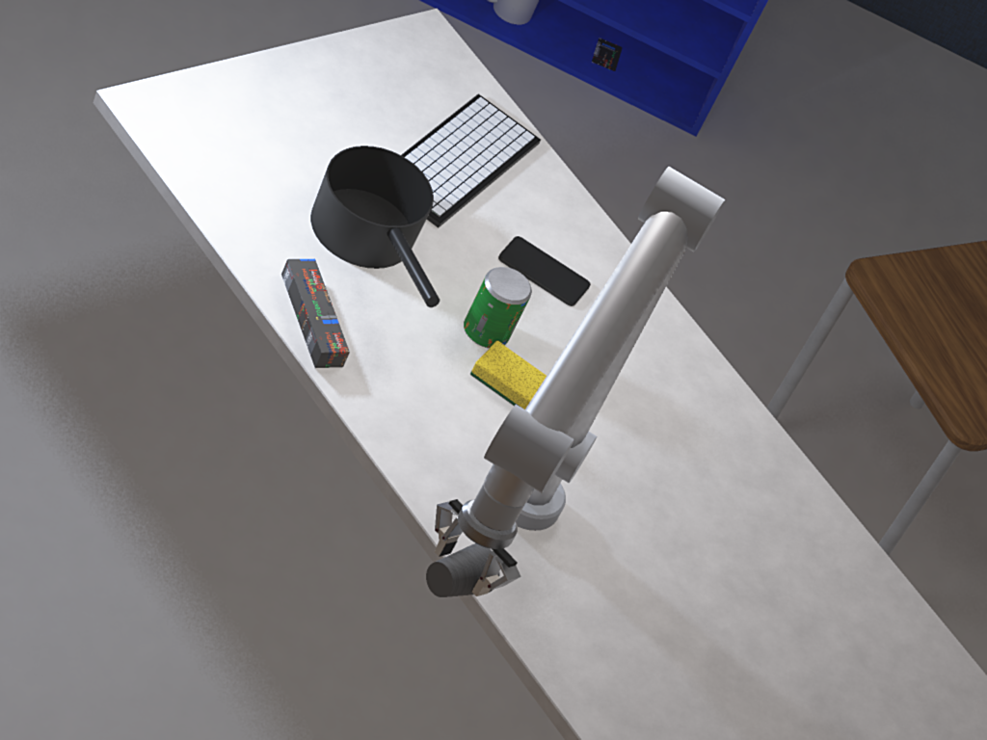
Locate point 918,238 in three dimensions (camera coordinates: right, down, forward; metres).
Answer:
(0.884, -0.274, 6.258)

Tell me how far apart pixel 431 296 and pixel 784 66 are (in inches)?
90.53

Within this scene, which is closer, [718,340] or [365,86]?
[365,86]

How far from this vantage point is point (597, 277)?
4706 mm

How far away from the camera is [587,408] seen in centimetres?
413.2

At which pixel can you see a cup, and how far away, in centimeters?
[457,571], 377.8 centimeters

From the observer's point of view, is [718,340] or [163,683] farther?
[718,340]

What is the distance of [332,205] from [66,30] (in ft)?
4.930

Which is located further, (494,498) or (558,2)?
(558,2)

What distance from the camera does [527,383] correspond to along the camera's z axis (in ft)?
14.636

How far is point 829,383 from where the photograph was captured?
587.6 cm

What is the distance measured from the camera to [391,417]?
436.6cm

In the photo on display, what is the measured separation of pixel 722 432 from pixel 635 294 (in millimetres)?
836

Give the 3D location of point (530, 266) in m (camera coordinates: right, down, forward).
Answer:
(0.058, -0.161, 4.661)

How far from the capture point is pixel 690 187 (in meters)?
3.833

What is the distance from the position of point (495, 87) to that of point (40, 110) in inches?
44.22

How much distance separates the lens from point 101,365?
5.285 metres

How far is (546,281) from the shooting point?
465.1 centimetres

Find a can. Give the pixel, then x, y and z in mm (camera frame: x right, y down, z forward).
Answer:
(497, 306), at (6, -94, 4455)
